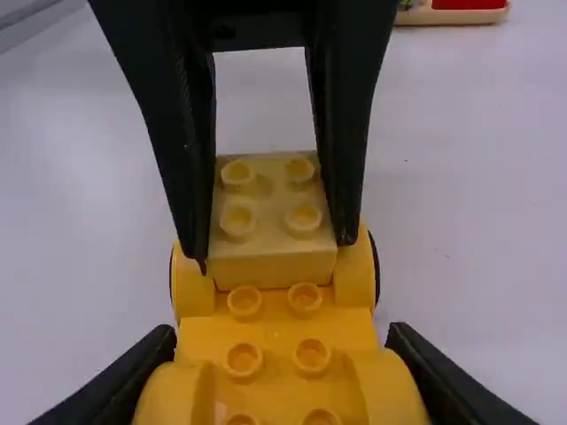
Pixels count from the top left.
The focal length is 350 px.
Q1. how far sideways is the yellow block at x=270, y=235 from the tool tip
Report lengths in mm. Count left as positive.
A1. 4

Q2. Along the approach axis only, how far from the fingertips to the yellow block at x=270, y=235 (mm)?
A2. 10

Q3. Q: Based on the wrist camera image, which vertical direction must the end effector shift to point directly at the yellow block at x=270, y=235?
A3. up

